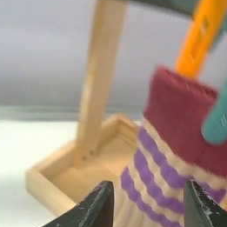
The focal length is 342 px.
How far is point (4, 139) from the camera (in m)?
0.646
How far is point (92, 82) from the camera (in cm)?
49.4
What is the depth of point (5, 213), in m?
0.546
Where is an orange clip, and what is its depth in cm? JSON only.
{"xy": [203, 22], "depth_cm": 18.8}
